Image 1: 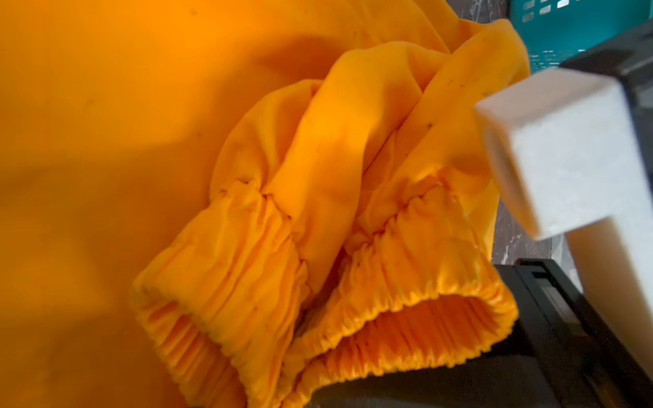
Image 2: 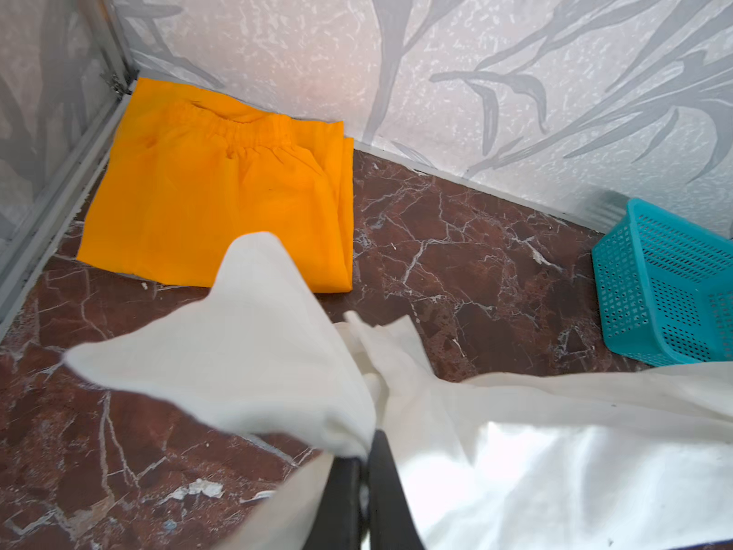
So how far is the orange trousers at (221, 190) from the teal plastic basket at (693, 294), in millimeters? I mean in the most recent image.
907 millimeters
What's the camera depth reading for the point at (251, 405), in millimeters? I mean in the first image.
90 millimeters
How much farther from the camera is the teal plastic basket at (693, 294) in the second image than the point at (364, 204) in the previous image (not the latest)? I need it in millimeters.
510 millimeters
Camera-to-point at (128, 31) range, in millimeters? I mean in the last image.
443 millimeters
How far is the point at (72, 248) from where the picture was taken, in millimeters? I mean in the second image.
355 millimeters
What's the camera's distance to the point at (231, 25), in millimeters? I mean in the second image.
422 millimeters
